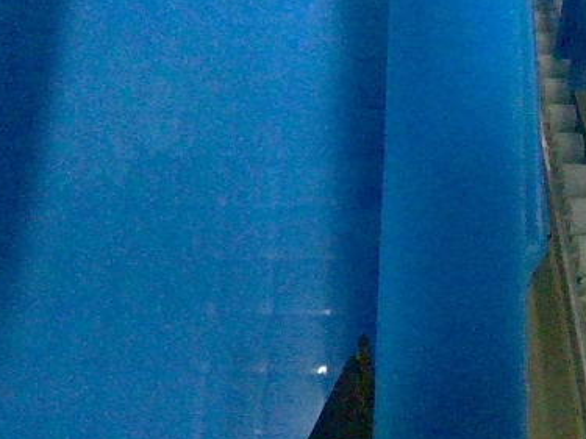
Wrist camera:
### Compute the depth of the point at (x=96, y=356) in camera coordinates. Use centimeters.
23.0 cm

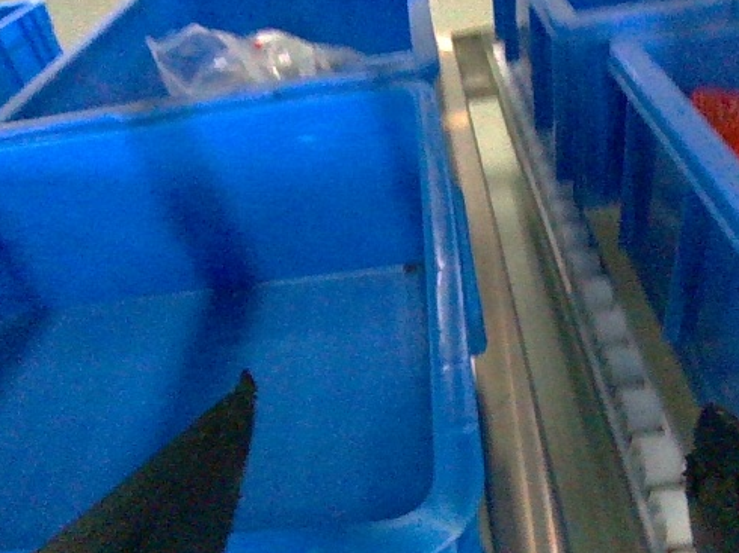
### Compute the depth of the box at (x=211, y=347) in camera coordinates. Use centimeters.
47.3 cm

